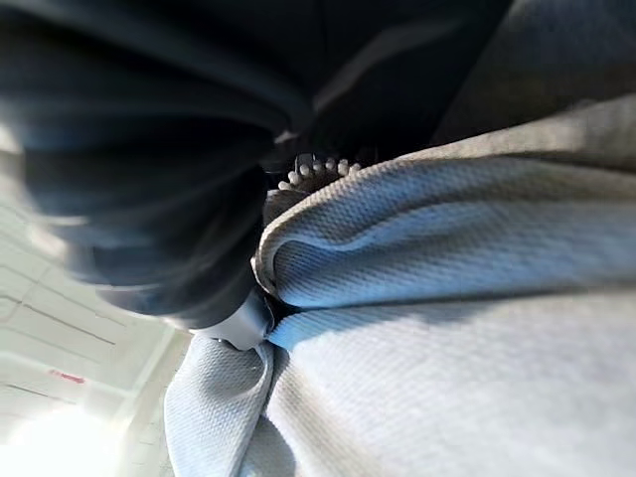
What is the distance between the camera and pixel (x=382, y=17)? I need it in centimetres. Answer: Around 5.0 cm.
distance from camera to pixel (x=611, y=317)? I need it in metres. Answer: I'd estimate 0.064 m.
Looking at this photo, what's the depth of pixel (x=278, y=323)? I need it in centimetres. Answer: It's roughly 10.2 cm from the lens.
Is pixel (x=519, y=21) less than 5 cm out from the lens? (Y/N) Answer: N
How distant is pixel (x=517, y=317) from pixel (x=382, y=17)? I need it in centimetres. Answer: approx 7.0 cm
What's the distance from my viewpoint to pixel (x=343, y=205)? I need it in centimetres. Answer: The depth is 8.3 cm.
